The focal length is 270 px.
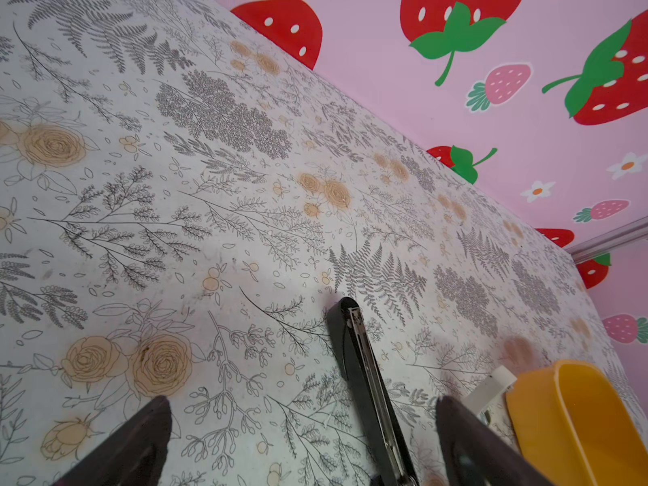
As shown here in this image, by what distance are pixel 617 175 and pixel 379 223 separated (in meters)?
0.616

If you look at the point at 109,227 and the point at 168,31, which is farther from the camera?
the point at 168,31

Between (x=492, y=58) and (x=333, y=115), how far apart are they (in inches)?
11.33

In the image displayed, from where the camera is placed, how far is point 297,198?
0.319m

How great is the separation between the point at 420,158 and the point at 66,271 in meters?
0.550

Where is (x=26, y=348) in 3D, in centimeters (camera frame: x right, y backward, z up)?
(-17.6, -14.6, -5.8)

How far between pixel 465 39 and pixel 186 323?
0.566 m

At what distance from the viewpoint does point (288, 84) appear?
1.381 feet

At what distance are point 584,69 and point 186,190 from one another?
650mm

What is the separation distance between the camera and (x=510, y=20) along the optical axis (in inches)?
17.77

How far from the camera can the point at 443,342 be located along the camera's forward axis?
34.3 centimetres

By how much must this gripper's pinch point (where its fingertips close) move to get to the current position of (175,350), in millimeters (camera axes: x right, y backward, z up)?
(-100, -95, -18)

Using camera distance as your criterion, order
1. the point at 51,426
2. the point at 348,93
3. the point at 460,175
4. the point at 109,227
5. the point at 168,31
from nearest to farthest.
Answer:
the point at 51,426 → the point at 109,227 → the point at 168,31 → the point at 348,93 → the point at 460,175

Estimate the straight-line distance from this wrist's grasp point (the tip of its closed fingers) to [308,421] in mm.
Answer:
147

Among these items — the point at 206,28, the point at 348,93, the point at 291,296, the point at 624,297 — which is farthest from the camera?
the point at 624,297

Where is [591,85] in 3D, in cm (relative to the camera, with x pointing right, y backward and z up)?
(45.6, -50.9, 25.1)

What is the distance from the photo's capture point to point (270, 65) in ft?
1.363

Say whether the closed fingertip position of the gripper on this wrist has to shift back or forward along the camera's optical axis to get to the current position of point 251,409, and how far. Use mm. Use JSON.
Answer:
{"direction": "forward", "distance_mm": 105}

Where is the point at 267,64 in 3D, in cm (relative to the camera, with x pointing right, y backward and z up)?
(-8.8, -41.5, 25.1)

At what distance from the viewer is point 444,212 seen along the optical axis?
0.498 m

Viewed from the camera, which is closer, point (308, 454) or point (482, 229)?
point (308, 454)

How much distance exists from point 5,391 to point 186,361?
9.2 centimetres

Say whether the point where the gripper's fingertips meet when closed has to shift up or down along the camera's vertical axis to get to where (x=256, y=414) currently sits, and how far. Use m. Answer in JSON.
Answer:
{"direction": "down", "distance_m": 0.065}

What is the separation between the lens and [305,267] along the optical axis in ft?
0.923

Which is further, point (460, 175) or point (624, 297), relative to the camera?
point (624, 297)

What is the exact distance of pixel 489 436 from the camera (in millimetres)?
71

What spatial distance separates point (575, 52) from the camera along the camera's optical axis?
477 millimetres
